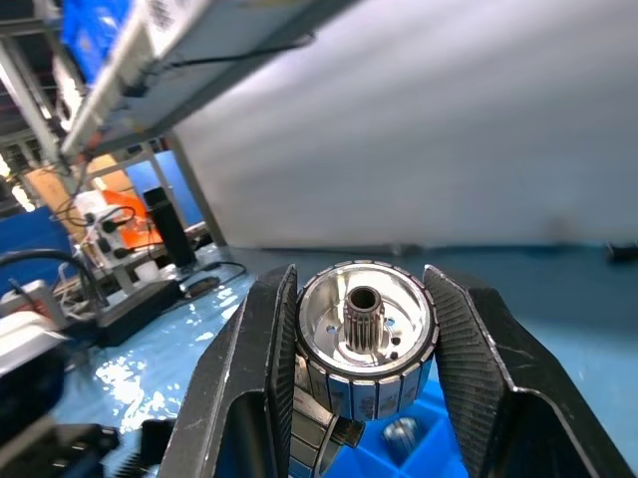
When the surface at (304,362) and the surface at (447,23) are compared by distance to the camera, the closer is the surface at (304,362).
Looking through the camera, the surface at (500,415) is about 6.1 centimeters away.
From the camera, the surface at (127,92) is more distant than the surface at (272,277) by 44.3 centimeters.
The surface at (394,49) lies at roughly 57.1 centimeters from the camera.
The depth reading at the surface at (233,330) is 7.3 centimeters.
